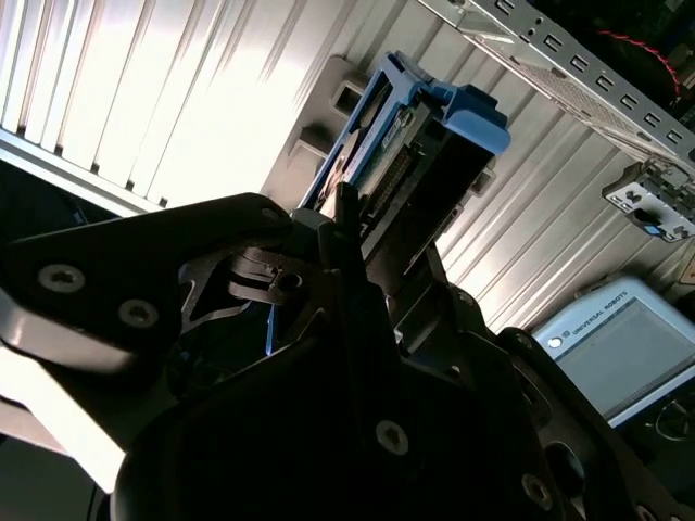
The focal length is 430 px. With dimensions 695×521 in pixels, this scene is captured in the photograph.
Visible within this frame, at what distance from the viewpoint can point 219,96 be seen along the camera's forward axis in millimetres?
436

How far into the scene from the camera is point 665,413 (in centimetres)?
176.8

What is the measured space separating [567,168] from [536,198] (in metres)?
0.04

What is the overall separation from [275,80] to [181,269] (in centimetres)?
39.1

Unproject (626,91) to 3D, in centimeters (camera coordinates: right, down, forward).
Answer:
(17.6, -10.5, 26.8)

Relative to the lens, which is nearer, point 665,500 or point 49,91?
point 665,500

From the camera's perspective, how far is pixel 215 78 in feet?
1.40

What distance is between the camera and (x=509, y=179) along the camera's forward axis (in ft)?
1.58

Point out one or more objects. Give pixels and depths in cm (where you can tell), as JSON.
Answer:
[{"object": "disk", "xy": [418, 152]}, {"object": "teach pendant", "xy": [619, 347], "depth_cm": 56.2}]

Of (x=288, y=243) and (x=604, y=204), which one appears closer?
(x=288, y=243)

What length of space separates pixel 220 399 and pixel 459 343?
59 millimetres

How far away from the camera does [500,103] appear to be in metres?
0.44

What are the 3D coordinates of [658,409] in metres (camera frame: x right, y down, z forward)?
(1.292, 0.626, 1.756)

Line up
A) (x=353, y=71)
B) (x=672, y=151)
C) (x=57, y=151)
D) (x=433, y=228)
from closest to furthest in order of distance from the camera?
(x=433, y=228), (x=672, y=151), (x=353, y=71), (x=57, y=151)

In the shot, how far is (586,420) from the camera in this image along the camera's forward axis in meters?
0.10

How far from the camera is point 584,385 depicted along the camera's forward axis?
1.956ft

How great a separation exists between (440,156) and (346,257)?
0.135 feet

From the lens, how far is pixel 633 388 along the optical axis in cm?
60.3
